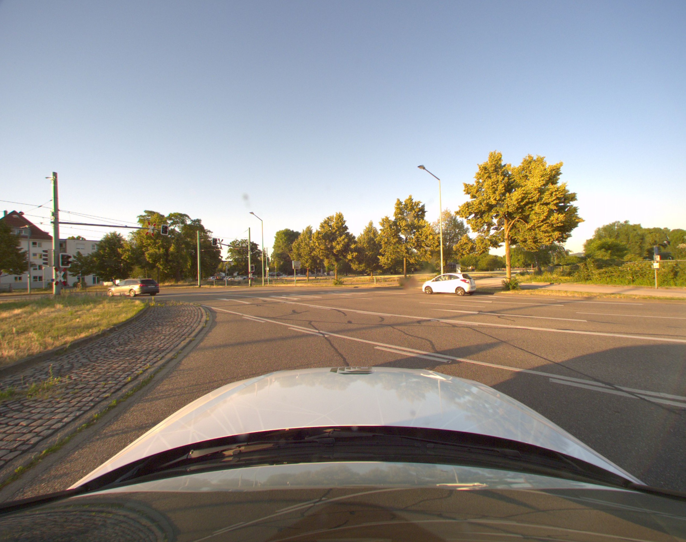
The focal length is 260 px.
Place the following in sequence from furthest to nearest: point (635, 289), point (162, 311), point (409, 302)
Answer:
point (635, 289), point (409, 302), point (162, 311)

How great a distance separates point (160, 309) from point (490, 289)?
20600mm

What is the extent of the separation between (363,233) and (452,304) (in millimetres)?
29525

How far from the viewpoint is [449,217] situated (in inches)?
1275

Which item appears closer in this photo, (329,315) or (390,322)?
(390,322)

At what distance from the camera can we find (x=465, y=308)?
416 inches

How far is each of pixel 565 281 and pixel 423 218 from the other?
14384 millimetres

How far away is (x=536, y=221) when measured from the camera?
15820 mm

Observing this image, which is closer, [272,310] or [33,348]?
[33,348]

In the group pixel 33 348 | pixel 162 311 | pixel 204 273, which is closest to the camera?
pixel 33 348

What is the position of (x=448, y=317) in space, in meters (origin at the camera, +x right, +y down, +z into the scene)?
(3.40, 1.59, 8.67)

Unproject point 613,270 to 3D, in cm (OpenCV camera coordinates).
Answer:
(2301, 7, 2227)

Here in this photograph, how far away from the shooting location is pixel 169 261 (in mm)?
40079

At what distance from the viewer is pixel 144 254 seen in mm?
36846

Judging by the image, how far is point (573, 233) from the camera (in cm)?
1884

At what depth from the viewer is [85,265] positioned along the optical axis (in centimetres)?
3834

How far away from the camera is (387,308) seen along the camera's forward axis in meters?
11.2

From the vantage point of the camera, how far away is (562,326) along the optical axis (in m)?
7.01

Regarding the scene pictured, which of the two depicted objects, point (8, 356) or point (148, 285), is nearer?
point (8, 356)

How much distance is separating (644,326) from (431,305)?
6405 millimetres

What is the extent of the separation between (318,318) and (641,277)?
2730 cm

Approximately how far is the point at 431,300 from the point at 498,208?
9183 mm

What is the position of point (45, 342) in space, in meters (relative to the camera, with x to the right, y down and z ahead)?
(-6.09, 1.45, 5.16)
